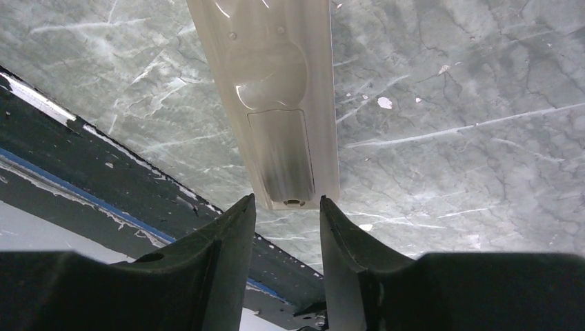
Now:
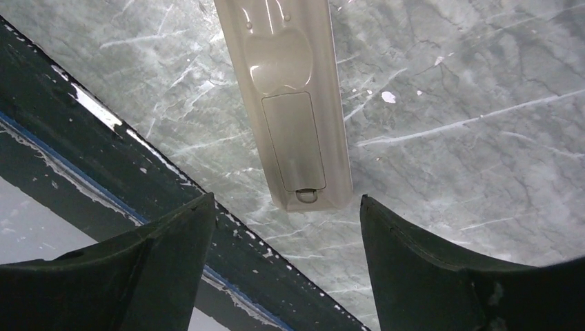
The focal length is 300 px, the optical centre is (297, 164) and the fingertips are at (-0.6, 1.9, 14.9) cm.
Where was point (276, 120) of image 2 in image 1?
[264, 135]
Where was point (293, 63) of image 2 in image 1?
[285, 80]
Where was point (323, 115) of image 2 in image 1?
[315, 128]
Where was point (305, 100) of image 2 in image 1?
[298, 117]
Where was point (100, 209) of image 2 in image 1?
[64, 202]
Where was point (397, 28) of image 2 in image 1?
[404, 33]
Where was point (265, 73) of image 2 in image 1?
[252, 88]
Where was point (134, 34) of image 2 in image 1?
[75, 19]
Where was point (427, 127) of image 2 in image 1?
[421, 133]
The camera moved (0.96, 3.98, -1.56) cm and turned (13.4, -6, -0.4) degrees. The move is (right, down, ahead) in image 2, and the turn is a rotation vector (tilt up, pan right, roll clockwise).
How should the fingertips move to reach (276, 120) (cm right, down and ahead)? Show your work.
Match in image 1: (264, 135)
Lens distortion: small
Corrected for the turn = (264, 135) rotated by (-13.4, 6, 0.4) degrees = (296, 205)
Parallax in y = 205 - 120 = 85 px
Pixels from centre = 205 - 164 = 41 px
Depth = (focal length * move down - pixels from centre * move ahead) / parallax = (300 * 3.98 - 41 * (-1.56)) / 85 = (1194 - (-63.96)) / 85 = 1257.96 / 85 = 14.8 cm
Right of the camera = (x - centre x) * depth / focal length = (276 - 297) * 14.8 / 300 = -1.0 cm
Down from the camera = (y - centre y) * depth / focal length = (120 - 164) * 14.8 / 300 = -2.2 cm
Offset = (right, down, depth) - fingertips = (-1.0, -2.2, 14.8) - (-0.6, 1.9, 14.9) = (-0.4, -4.1, -0.1) cm
Would the fingertips close on that exact spot? no
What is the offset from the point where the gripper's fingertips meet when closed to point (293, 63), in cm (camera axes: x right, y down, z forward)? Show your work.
Match in image 1: (285, 80)
Lens distortion: small
Corrected for the turn = (285, 80) rotated by (-13.4, 6, 0.4) degrees = (317, 152)
Parallax in y = 152 - 63 = 89 px
Pixels from centre = 152 - 164 = -12 px
Depth = (focal length * move down - pixels from centre * move ahead) / parallax = (300 * 3.98 - (-12) * (-1.56)) / 89 = (1194 - 18.72) / 89 = 1175.28 / 89 = 13.2 cm
Right of the camera = (x - centre x) * depth / focal length = (293 - 297) * 13.2 / 300 = -0.2 cm
Down from the camera = (y - centre y) * depth / focal length = (63 - 164) * 13.2 / 300 = -4.4 cm
Offset = (right, down, depth) - fingertips = (-0.2, -4.4, 13.2) - (-0.6, 1.9, 14.9) = (0.4, -6.3, -1.7) cm
Would the fingertips close on that exact spot? no
